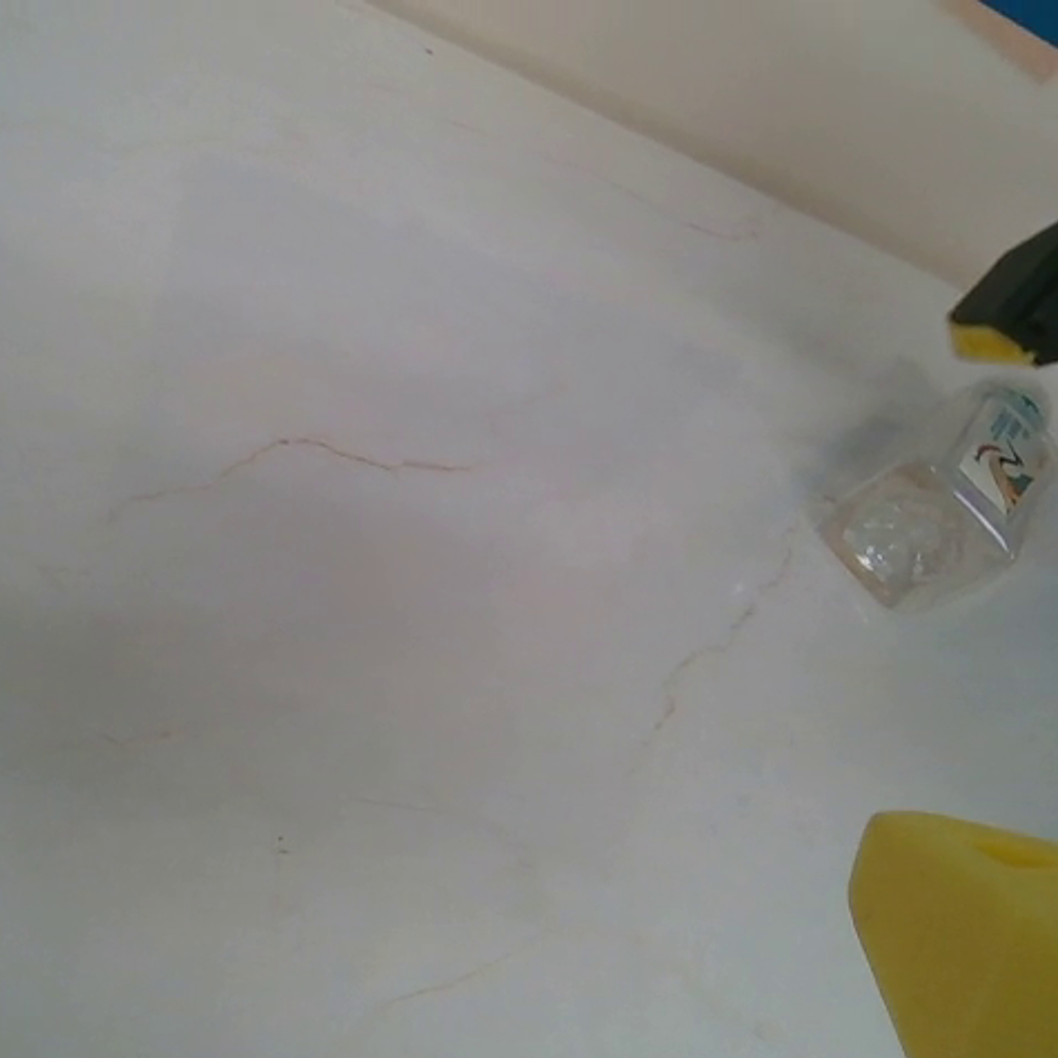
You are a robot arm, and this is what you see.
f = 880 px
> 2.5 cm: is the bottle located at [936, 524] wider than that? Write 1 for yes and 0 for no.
1
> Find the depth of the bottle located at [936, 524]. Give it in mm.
345 mm
